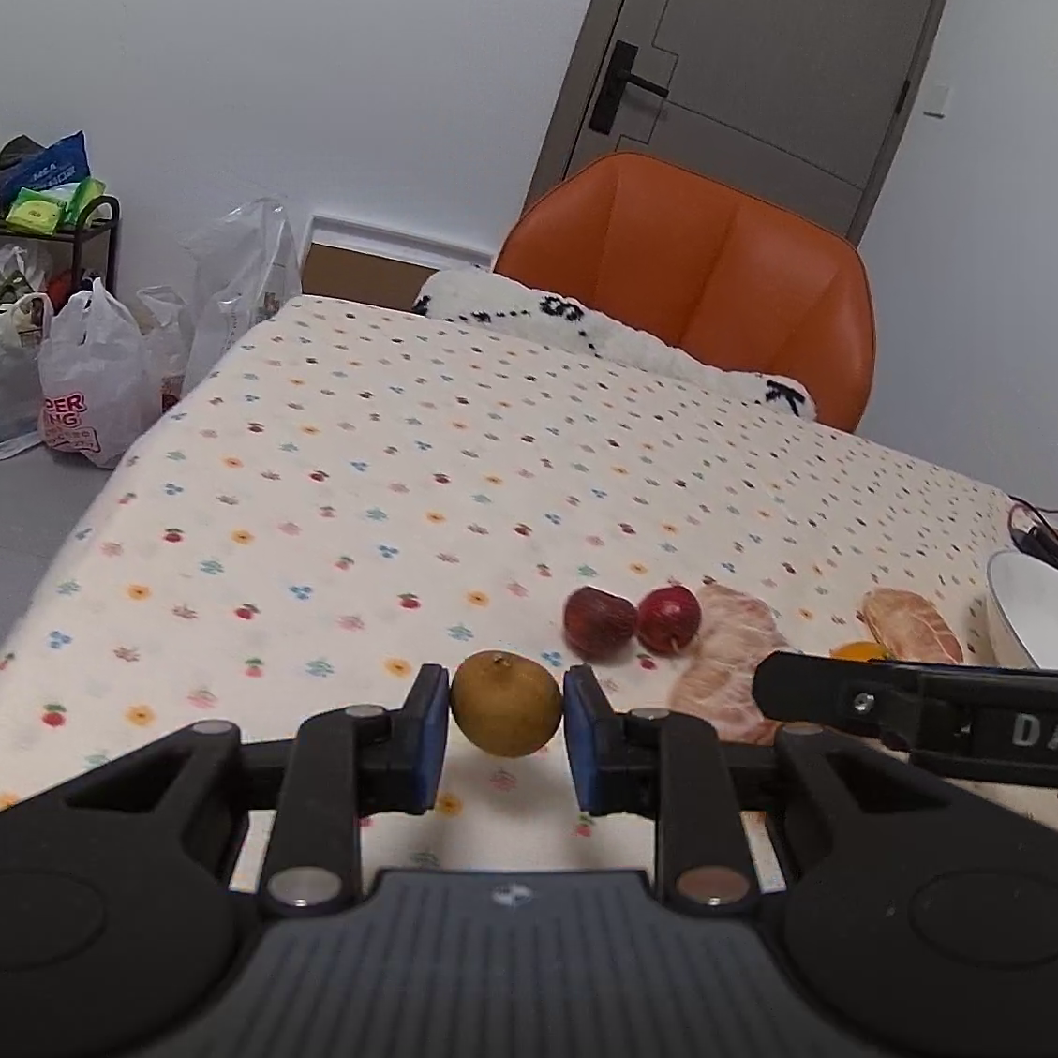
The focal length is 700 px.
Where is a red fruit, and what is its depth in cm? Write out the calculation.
Pixel: (670, 611)
Edges: (669, 586), (669, 654)
Size in the image = 654 - 586 = 68 px
Physical size ~ 2.5 cm
Distance = focal length * physical size / size in the image = 700 * 2.5 / 68 = 25.7 cm
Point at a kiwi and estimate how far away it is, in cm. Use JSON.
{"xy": [504, 695], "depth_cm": 14.8}
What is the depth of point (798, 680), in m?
0.15
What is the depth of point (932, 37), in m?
1.26
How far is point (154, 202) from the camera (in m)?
1.43
